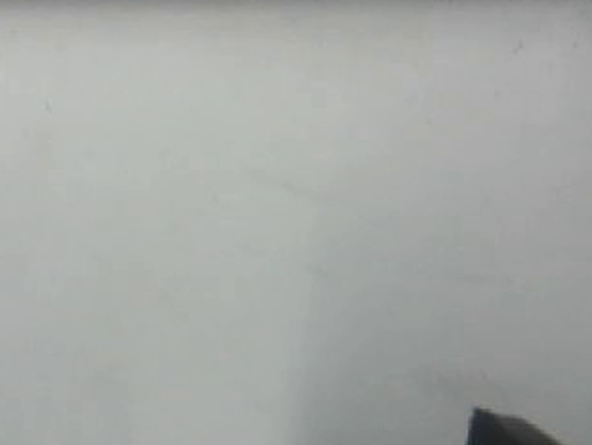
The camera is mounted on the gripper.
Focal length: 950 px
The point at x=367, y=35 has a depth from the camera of 246 mm.
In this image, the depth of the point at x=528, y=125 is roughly 229 mm.
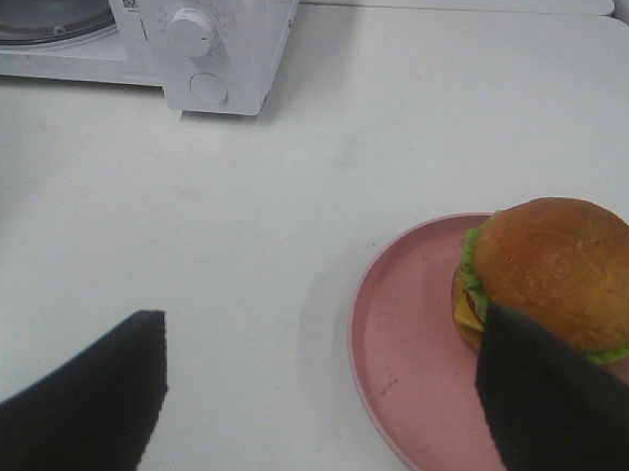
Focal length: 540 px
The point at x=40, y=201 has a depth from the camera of 490 mm.
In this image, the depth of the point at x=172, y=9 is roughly 446 mm.
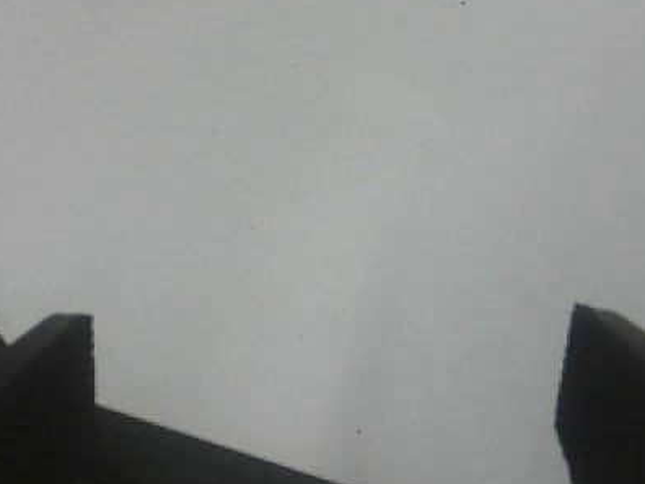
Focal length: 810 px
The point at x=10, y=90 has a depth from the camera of 342 mm.
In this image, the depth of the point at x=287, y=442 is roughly 336 mm.
